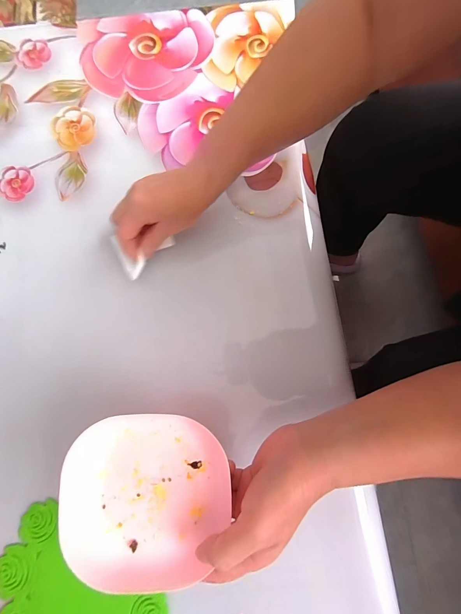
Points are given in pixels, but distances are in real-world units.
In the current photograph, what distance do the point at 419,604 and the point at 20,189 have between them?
1065 millimetres

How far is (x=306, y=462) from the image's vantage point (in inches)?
8.41

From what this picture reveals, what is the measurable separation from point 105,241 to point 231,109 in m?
0.215

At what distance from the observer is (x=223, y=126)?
10.95 inches

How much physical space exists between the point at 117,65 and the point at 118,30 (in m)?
0.072

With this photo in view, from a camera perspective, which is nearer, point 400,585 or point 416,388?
point 416,388

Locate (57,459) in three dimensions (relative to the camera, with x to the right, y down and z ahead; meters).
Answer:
(-0.192, 0.169, 0.317)

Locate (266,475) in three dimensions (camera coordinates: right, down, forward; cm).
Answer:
(2.7, 12.6, 21.4)

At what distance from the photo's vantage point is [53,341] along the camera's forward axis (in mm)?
354

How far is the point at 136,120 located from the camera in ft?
1.350

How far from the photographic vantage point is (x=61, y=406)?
338 millimetres

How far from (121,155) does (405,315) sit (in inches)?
28.44

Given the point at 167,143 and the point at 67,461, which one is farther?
the point at 167,143

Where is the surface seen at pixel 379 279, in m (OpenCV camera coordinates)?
(0.398, -0.074, 0.766)

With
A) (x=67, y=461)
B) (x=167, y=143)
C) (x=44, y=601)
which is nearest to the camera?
(x=67, y=461)

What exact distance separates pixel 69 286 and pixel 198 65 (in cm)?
37.6

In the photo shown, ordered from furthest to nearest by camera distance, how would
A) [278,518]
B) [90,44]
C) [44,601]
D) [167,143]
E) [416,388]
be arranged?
[90,44] > [167,143] > [44,601] > [416,388] > [278,518]

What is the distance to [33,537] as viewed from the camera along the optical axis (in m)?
0.298

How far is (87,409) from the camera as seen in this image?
34.1 cm

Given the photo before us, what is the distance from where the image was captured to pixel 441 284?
720 millimetres

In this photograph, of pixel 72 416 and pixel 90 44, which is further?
pixel 90 44

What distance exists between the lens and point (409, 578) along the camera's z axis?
62.4 cm

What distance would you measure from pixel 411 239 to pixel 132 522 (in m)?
0.831
